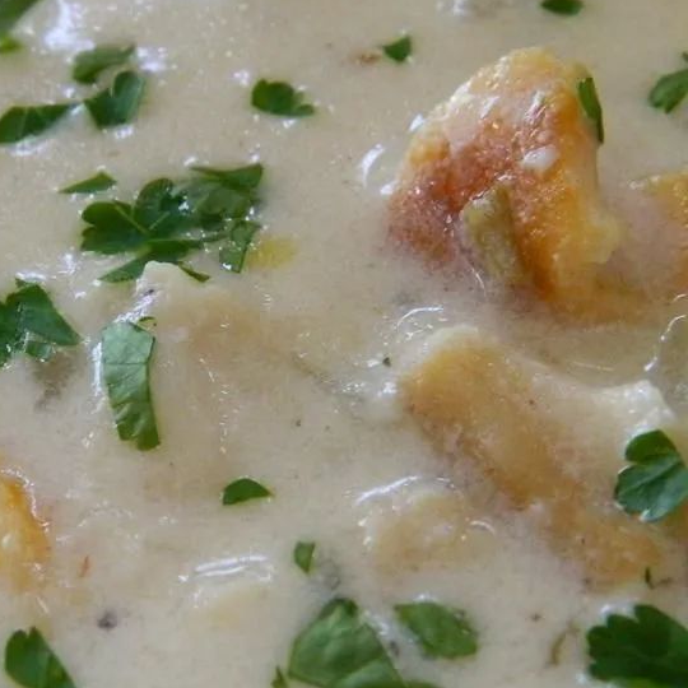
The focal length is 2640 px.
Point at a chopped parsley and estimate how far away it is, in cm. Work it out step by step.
Pixel: (177, 221)
Edge pixels: (82, 245), (258, 201)
Span in pixels = sqrt((258 - 82)^2 + (245 - 201)^2) = 181 px
Real span: about 1.2 cm
Depth = focal length * real span / span in pixels = 2640 * 1.2 / 181 = 17.5 cm
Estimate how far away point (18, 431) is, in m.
0.16
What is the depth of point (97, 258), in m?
0.17
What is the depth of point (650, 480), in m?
0.16
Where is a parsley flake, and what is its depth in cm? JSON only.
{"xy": [352, 660], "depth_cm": 15.3}
